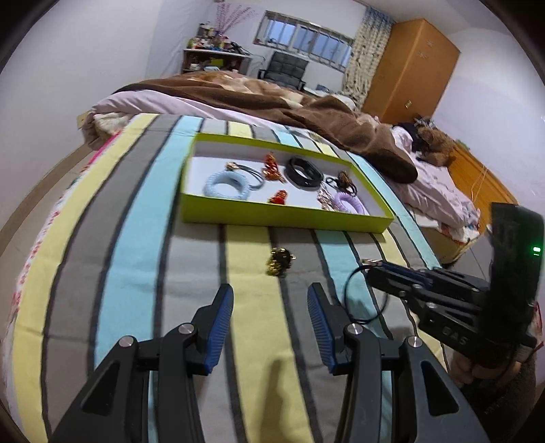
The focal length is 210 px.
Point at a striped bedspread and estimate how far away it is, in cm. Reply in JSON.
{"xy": [114, 265], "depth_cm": 13.8}
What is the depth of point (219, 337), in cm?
8.3
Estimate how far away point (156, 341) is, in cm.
7.0
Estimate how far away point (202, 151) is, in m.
0.279
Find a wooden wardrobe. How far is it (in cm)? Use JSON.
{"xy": [405, 82], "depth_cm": 129.2}
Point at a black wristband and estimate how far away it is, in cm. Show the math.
Pixel: (315, 176)
Edges: (287, 163), (319, 184)
Size in the image = √((319 − 287)² + (184 − 163)²) = 38 px
Physical size ≈ 5.7 cm
Distance = focal length × physical size ÷ size in the image = 210 × 5.7 ÷ 38 = 31.5 cm
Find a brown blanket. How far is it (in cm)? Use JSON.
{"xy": [326, 116], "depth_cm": 71.2}
